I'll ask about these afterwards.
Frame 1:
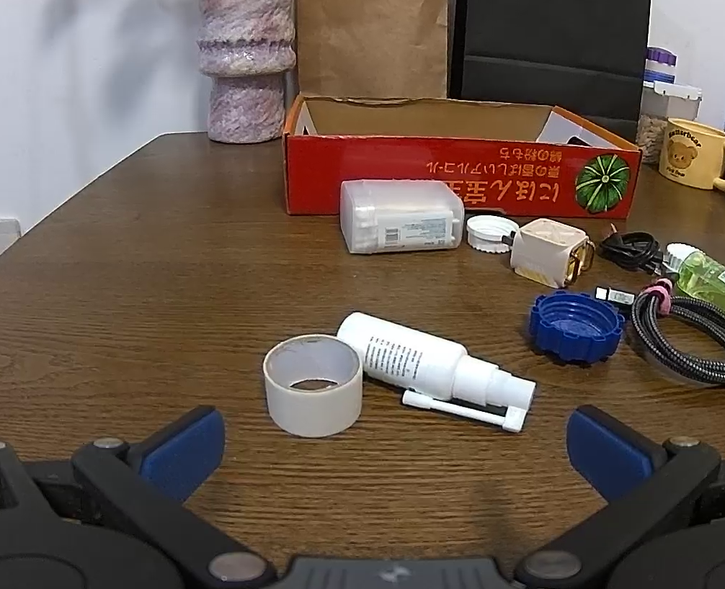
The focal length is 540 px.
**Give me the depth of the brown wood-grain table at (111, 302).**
32.8 centimeters

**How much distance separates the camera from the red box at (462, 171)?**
44.3 centimeters

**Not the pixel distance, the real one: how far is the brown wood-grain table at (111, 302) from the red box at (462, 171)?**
29.6 centimeters

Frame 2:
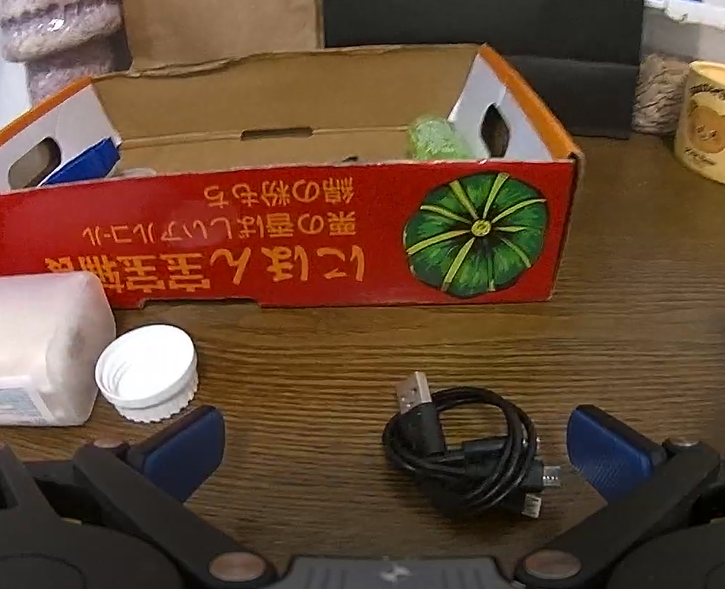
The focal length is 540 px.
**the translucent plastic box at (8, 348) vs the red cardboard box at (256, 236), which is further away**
The red cardboard box

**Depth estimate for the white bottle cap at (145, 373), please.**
18.8 centimeters

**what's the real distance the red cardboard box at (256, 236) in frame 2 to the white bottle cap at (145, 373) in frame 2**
7.0 centimeters

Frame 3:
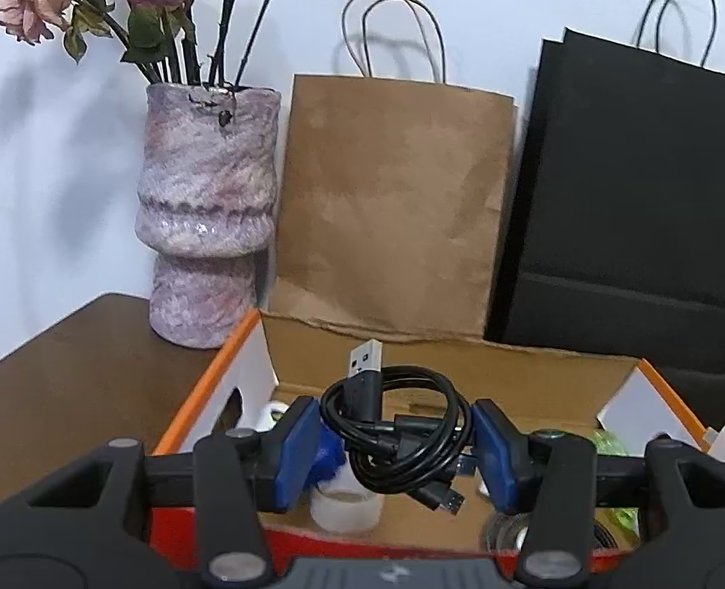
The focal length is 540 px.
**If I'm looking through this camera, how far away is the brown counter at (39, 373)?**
40.5 centimeters

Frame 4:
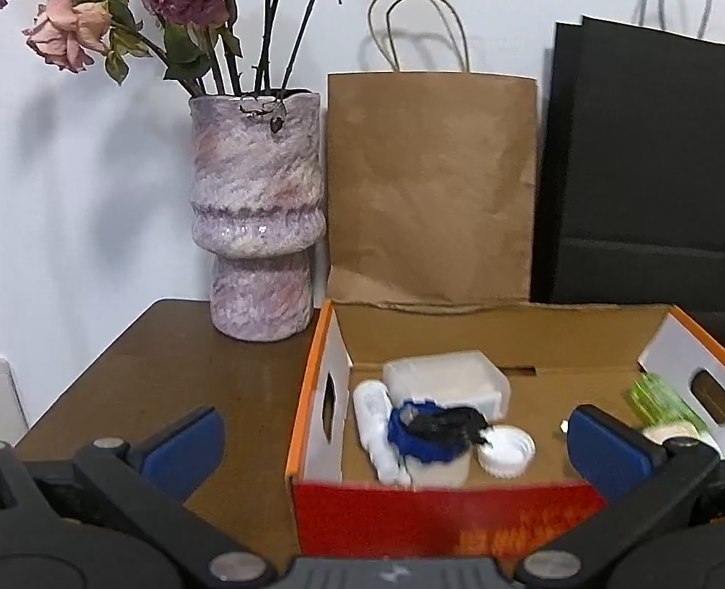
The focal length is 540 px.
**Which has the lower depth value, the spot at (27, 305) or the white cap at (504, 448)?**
The white cap at (504, 448)

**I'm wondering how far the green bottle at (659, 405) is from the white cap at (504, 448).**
14.3 centimeters

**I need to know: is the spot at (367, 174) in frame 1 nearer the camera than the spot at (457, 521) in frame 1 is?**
No

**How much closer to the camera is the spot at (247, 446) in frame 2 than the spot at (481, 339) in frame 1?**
11.7 centimeters

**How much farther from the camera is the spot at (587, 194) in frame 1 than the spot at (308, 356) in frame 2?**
24.4 centimeters

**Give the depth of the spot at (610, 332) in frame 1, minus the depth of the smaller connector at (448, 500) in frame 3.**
12.4 centimeters

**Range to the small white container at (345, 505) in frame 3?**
29.5 centimeters

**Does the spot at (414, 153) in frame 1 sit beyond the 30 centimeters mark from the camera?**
Yes

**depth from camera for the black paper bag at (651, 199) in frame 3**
38.5 centimeters

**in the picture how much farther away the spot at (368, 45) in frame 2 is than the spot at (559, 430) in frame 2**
20.9 centimeters

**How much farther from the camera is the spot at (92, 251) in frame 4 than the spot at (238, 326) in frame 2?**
41.8 centimeters

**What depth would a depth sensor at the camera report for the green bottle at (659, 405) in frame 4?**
38.0 centimeters

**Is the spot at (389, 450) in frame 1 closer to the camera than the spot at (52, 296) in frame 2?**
No

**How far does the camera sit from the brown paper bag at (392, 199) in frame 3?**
46.6 centimeters

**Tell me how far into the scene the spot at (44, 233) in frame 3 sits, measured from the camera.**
61.8 centimeters

